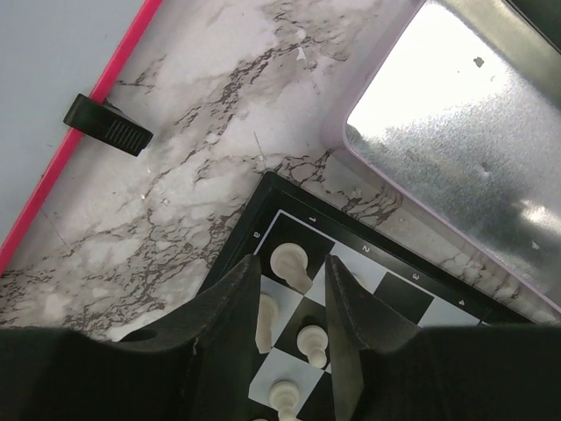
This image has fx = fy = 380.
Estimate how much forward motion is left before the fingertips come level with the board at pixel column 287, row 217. Roughly 1.4 inches ahead of the tips.
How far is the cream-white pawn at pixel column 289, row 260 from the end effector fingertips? Around 1.4 inches, I'd say.
